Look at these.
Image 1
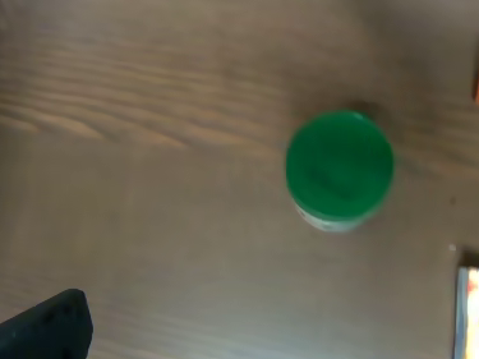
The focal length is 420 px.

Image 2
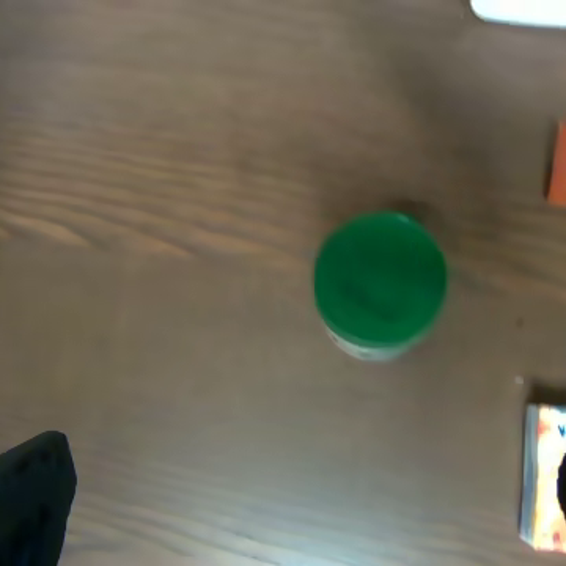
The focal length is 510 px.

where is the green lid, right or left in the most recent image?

Right.

